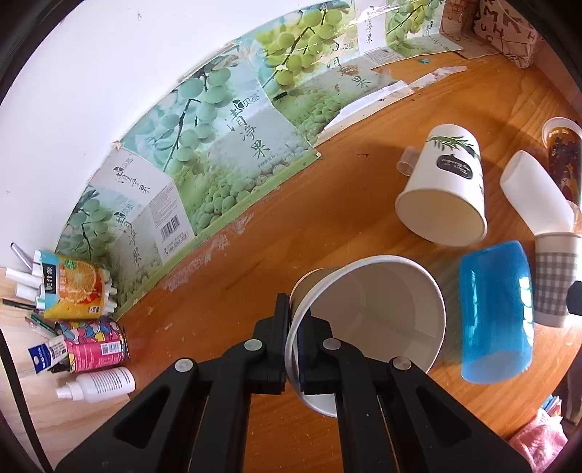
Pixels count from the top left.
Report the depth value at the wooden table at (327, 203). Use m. 0.198 metres, roughly.
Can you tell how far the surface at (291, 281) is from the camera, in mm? Depth: 193 millimetres.
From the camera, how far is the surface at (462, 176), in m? About 0.108 metres from the camera.
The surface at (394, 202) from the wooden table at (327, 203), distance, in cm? It comes to 6.1 centimetres.
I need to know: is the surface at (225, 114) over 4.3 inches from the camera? yes
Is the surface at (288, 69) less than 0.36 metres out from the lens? yes
